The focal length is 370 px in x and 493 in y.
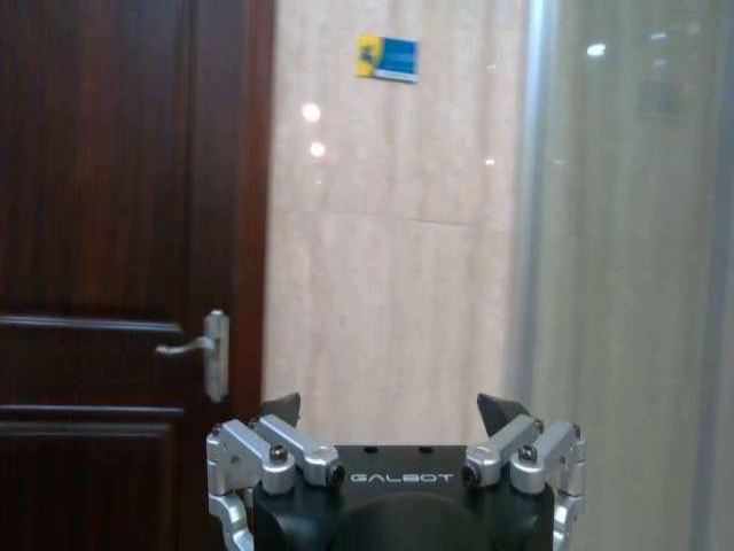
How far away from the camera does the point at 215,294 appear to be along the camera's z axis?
799 mm

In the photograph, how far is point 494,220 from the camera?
781mm

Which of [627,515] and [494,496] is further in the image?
[627,515]

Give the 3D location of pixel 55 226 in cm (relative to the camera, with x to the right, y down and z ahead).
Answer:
(-65.5, -8.4, 77.1)

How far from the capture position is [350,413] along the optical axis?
75.1 cm

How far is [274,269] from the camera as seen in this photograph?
28.27 inches

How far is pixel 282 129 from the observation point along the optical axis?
2.337 feet

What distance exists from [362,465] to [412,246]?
2.053ft

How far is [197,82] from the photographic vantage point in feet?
2.592

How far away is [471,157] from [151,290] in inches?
27.74

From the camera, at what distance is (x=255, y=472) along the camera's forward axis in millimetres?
139

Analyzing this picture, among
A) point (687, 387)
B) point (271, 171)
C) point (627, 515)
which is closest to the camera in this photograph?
point (687, 387)

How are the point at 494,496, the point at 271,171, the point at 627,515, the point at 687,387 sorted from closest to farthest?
the point at 494,496 → the point at 687,387 → the point at 627,515 → the point at 271,171

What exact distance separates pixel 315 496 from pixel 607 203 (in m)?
0.780

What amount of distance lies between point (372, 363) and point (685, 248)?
0.510 metres

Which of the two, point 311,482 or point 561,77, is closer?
point 311,482

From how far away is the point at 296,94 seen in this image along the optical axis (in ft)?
2.345

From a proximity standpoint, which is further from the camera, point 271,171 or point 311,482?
point 271,171

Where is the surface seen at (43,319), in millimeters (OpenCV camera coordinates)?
(-682, 60, 773)

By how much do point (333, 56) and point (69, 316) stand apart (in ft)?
2.229

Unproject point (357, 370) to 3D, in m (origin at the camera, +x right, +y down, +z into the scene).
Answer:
(-0.027, 0.134, 0.749)

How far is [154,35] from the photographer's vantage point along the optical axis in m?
0.782

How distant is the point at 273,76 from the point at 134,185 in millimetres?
352
